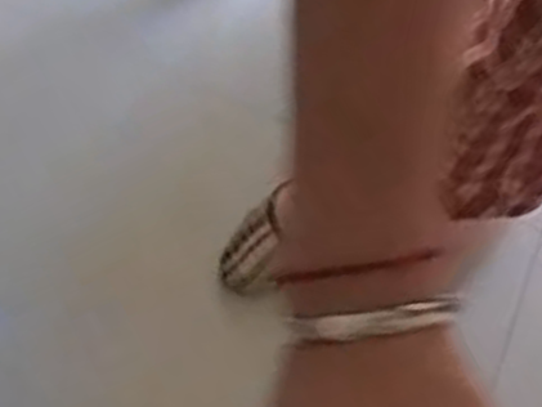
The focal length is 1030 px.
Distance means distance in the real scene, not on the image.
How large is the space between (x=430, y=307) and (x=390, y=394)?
30mm

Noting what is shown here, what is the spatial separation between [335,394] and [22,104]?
833 millimetres

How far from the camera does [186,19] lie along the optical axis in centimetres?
113.8

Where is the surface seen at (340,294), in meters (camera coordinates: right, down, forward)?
(0.021, 0.028, 0.323)

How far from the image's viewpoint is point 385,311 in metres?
0.321

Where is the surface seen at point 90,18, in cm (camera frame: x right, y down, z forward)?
(-19.7, -20.2, 111.1)

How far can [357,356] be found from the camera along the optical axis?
1.044 feet

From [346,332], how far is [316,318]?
0.011 meters

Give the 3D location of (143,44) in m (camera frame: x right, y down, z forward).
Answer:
(-0.140, -0.174, 1.120)

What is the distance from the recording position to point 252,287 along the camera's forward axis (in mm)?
1030

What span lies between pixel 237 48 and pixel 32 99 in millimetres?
235

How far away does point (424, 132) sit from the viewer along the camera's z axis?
328mm

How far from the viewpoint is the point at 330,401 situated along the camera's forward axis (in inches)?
12.45

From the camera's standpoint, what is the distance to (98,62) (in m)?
1.107

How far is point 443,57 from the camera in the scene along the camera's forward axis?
1.062ft

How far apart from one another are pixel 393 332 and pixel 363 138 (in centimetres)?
6.1

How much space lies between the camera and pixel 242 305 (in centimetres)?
104.3
